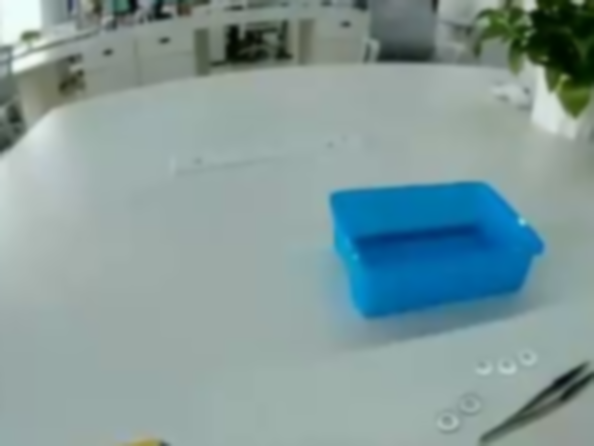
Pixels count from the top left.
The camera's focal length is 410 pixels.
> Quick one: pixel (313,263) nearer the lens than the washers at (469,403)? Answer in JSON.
{"estimate": false}
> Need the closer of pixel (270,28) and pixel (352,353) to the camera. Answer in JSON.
{"estimate": "pixel (352,353)"}
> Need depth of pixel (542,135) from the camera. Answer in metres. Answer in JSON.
{"estimate_m": 0.662}
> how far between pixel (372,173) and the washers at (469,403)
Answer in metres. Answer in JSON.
{"estimate_m": 0.352}
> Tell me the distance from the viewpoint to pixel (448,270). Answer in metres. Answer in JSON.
{"estimate_m": 0.307}
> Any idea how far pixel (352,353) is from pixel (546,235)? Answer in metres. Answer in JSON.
{"estimate_m": 0.277}
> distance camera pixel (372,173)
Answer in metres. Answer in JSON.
{"estimate_m": 0.543}
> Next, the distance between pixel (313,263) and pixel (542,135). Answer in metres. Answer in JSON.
{"estimate_m": 0.553}
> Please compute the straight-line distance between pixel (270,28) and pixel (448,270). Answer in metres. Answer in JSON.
{"estimate_m": 4.082}
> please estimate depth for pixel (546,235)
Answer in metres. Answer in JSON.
{"estimate_m": 0.406}
